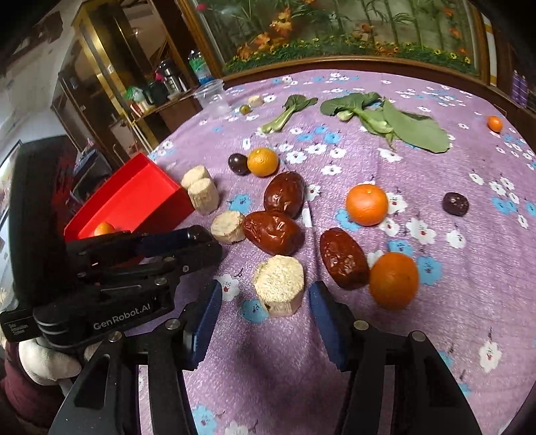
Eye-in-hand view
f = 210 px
In standard pixel coordinates, does the small orange located at (393,284) have a smaller x-coordinate than the tangerine located at (263,162)?
A) yes
B) no
B
With y measured downward from the top of the image, whose center has the lower y number, the tangerine located at (263,162) or the beige corn chunk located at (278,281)?
A) the beige corn chunk
B) the tangerine
B
Turning the image 90 degrees clockwise, in which half would the red box located at (140,200) land, top or bottom?
A) bottom
B) top
B
If you index the photo as a matrix with rows counted from the top, does the tangerine located at (263,162) sit in an earlier row than the small orange located at (393,284)?
A) no
B) yes
B
